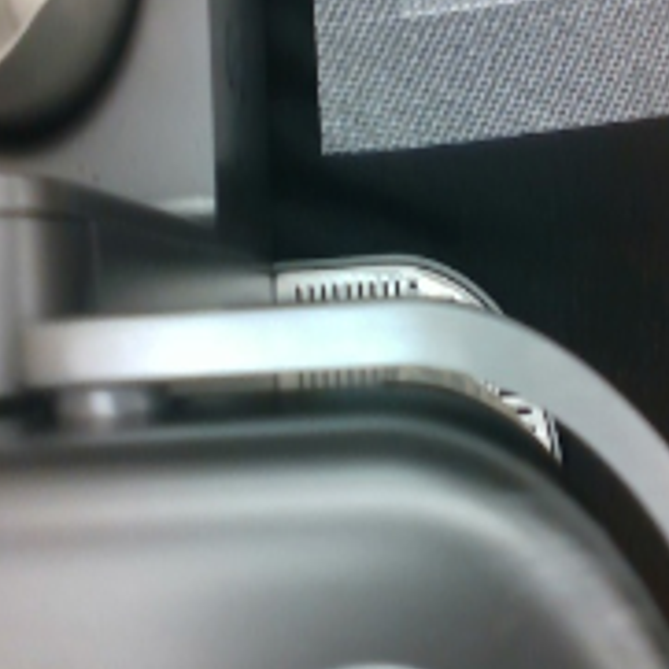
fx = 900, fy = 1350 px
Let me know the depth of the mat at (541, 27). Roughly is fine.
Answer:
427 millimetres
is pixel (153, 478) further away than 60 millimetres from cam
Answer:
Yes
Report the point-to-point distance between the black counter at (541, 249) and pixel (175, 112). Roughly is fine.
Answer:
195 millimetres
